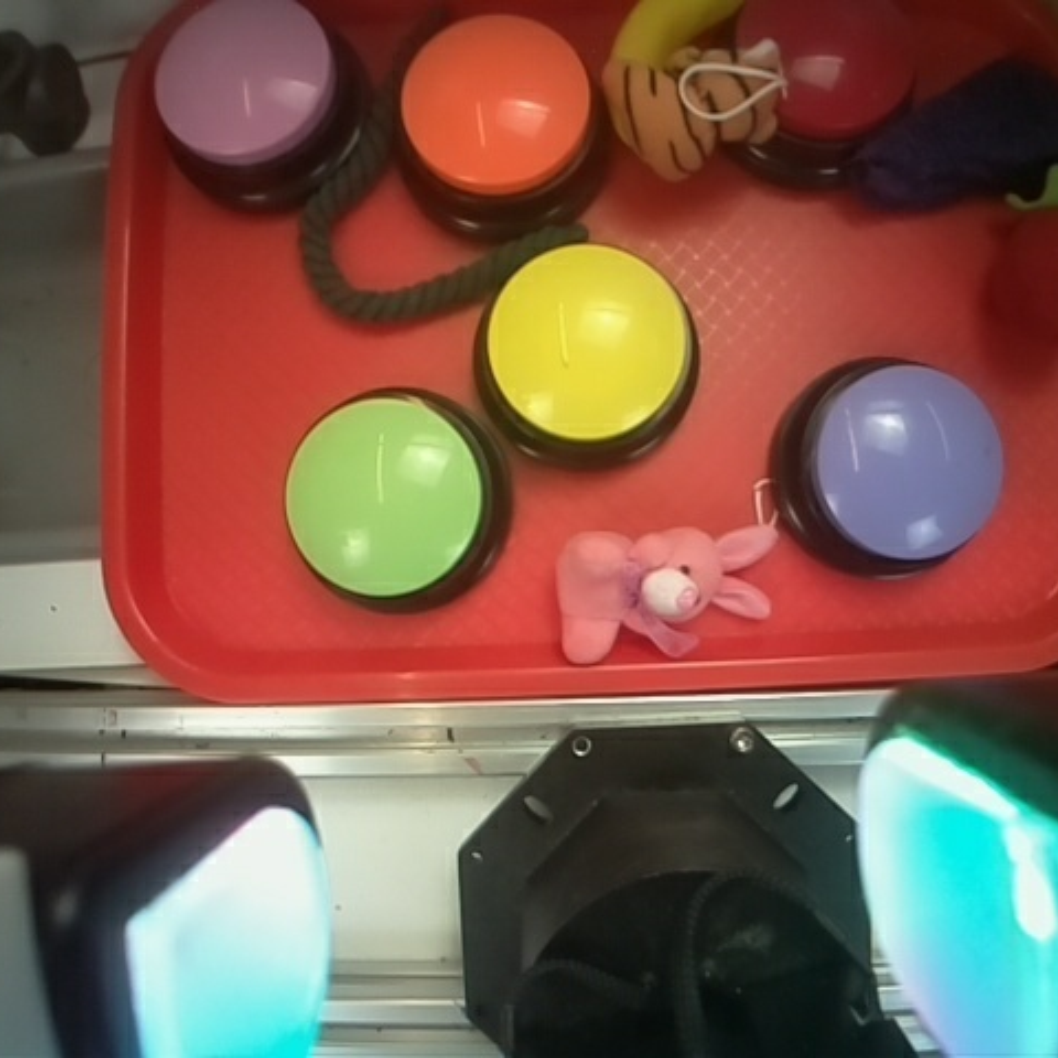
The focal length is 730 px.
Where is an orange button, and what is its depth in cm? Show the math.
Pixel: (494, 98)
Edges: (402, 105), (589, 105)
Apparent size = 589 − 402 = 187 px
True size ≈ 7.0 cm
Distance = focal length × true size / apparent size = 730 × 7.0 / 187 = 27.3 cm
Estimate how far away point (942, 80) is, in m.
0.302
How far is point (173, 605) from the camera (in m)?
0.285
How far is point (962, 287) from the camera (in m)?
0.300
